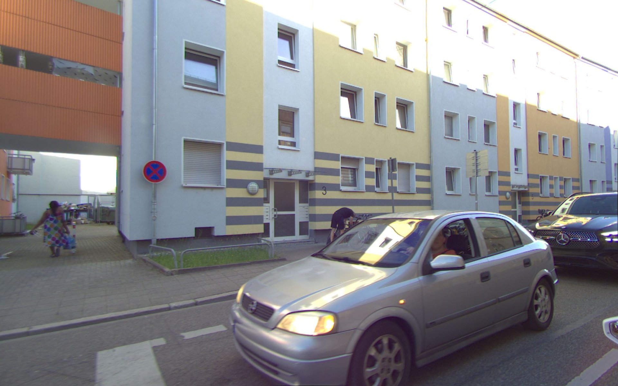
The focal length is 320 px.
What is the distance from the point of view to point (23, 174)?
26.0 metres

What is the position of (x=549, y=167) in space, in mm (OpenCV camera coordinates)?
(16380, -1812, 21758)

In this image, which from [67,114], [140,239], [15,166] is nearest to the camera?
[140,239]

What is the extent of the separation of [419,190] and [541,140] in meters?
12.8

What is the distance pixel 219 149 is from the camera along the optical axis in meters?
9.94

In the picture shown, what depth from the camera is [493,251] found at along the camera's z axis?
133 inches

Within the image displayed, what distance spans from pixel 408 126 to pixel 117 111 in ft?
40.3

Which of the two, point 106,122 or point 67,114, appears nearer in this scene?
point 67,114

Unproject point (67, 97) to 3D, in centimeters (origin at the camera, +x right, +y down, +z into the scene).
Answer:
(-859, -330, 1116)

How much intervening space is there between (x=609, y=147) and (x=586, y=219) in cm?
2883

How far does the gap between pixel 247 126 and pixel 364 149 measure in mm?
5151

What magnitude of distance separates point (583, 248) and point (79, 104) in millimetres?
15076

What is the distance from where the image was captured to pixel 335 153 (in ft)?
40.0

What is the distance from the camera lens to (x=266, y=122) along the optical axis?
1068 cm

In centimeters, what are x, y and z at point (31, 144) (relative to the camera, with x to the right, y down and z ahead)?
(-1095, -192, 1238)

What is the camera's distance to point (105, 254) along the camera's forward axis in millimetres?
9012

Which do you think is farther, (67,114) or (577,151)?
(577,151)

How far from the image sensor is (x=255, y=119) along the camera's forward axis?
10386 mm

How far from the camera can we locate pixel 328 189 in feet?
39.4

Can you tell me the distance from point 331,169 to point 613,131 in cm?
2949

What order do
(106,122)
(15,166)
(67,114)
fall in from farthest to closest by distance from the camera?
(15,166)
(106,122)
(67,114)

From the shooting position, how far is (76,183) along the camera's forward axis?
28625 millimetres

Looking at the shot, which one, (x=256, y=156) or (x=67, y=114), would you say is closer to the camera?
(x=256, y=156)
